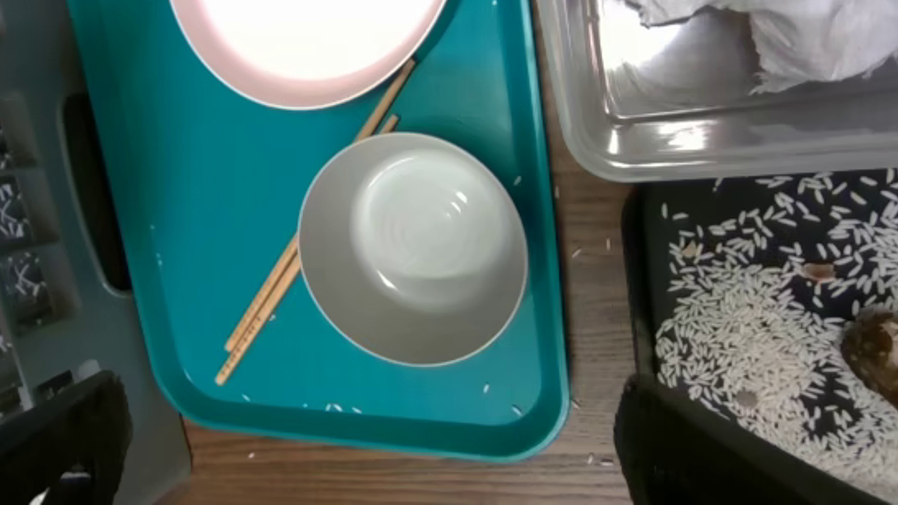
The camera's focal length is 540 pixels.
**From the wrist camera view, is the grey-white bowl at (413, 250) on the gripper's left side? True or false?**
false

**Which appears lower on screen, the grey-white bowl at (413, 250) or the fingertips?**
the fingertips

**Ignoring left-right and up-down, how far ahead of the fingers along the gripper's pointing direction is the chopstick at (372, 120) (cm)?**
around 22.5cm

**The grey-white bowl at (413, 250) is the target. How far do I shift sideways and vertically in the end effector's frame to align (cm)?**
2.4cm to the right and 8.1cm down

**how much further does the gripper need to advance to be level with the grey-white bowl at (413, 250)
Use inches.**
around 7.9in

